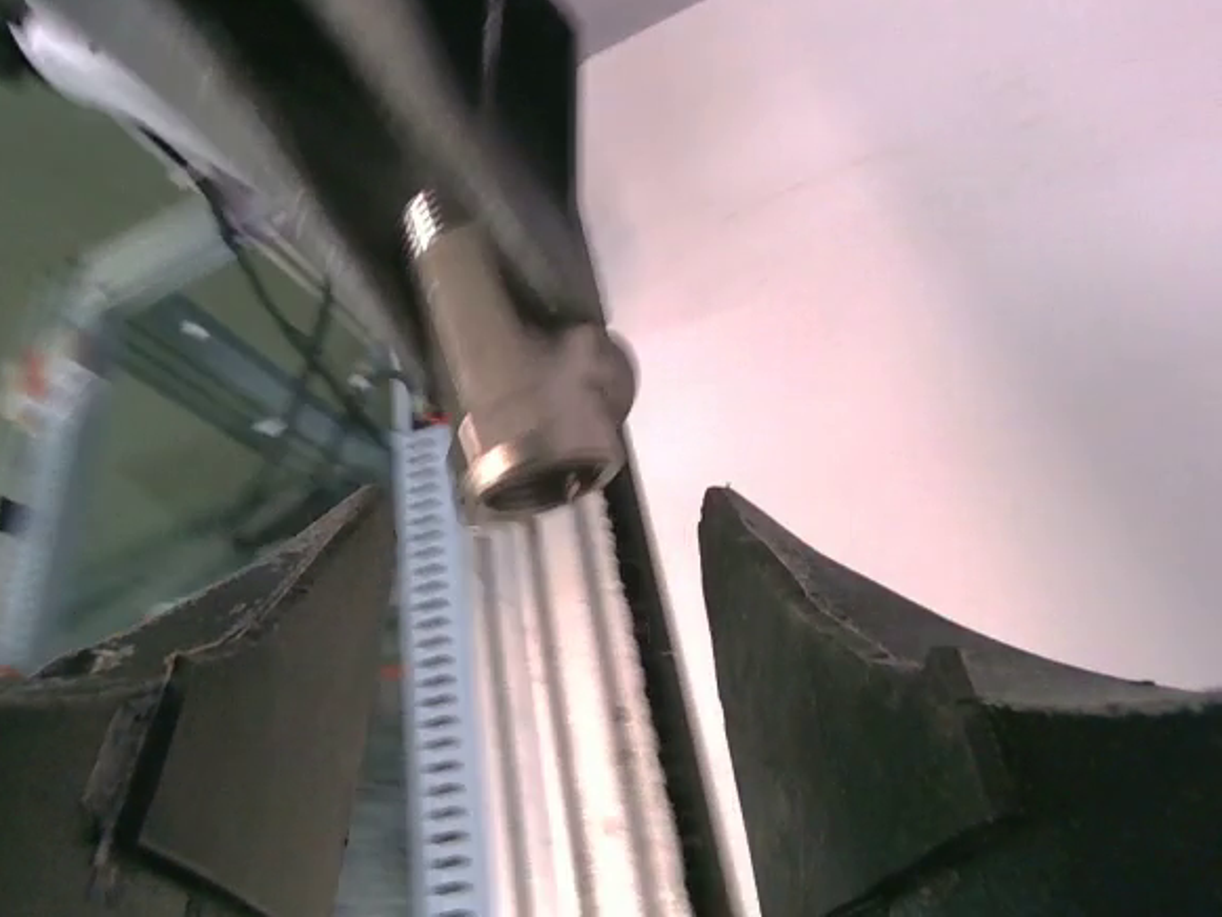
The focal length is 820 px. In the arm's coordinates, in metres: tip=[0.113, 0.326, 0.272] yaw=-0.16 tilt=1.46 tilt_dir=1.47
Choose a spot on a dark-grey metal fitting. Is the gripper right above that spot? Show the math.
Dark-grey metal fitting: pixel (541, 400)
Going straight down, the gripper lands at: (545, 504)
Offset right in the image ≈ 0.013 m
Offset up in the image ≈ 0.005 m
Image right, in the arm's axes = (cos(yaw), sin(yaw)) = (cos(-0.16), sin(-0.16)) = (0.987, -0.159)
Image up, in the arm's axes = (-sin(yaw), cos(yaw)) = (0.159, 0.987)
Move = offset right * image right + offset up * image up = 0.013 * (0.987, -0.159) + 0.005 * (0.159, 0.987) = (0.014, 0.003) m
Target = tip + move = (0.113, 0.326) + (0.014, 0.003) = (0.127, 0.329) m
Distance to move = sqrt(0.014^2 + 0.003^2) = 0.014 m
Lined up (within 0.02 m)? 0.014 < 0.02, so yes
